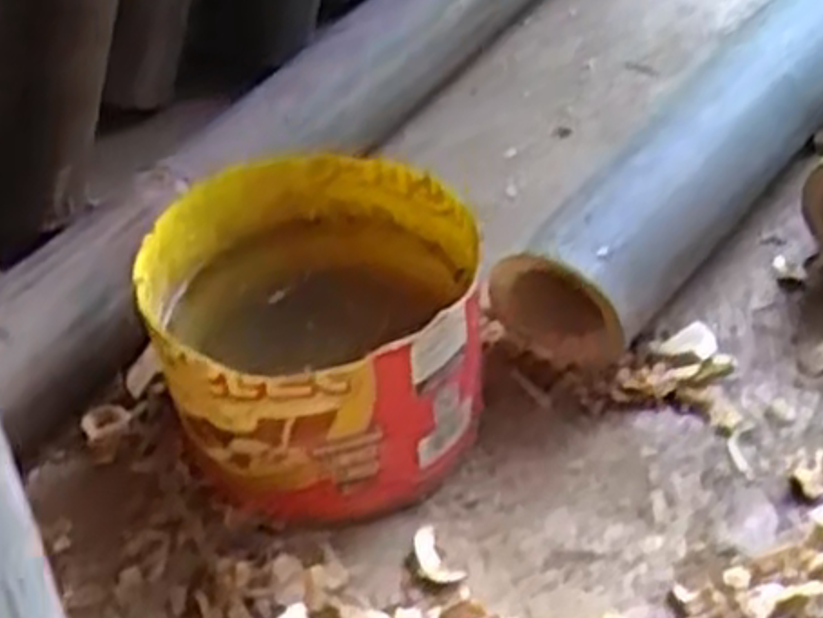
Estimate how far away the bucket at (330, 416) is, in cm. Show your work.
Opposite edges: (316, 152), (316, 521)
Physical size ≈ 17.6 cm
Apparent size = 521 - 152 = 369 px
Focal length ≈ 1300 px
Depth = focal length · physical size / apparent size = 1300 · 17.6 / 369 = 62.0 cm
